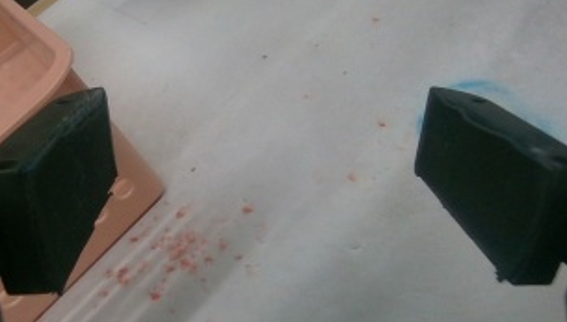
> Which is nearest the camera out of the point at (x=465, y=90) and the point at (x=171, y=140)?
Depth-wise, of the point at (x=465, y=90) and the point at (x=171, y=140), the nearer is the point at (x=465, y=90).
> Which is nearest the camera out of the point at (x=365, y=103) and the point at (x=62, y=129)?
Depth-wise, of the point at (x=365, y=103) and the point at (x=62, y=129), the nearer is the point at (x=62, y=129).
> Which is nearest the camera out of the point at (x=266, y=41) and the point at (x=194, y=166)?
Depth-wise, of the point at (x=266, y=41) and the point at (x=194, y=166), the nearer is the point at (x=194, y=166).
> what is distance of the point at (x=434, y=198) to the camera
The point at (x=434, y=198) has a depth from the camera of 6 in.
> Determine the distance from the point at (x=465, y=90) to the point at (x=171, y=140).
The distance of the point at (x=465, y=90) from the point at (x=171, y=140) is about 6 in.
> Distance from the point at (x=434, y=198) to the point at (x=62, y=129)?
The real-world distance between the point at (x=62, y=129) and the point at (x=434, y=198) is approximately 5 in.
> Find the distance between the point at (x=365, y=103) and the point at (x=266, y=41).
Between the point at (x=365, y=103) and the point at (x=266, y=41), the distance is 3 in.
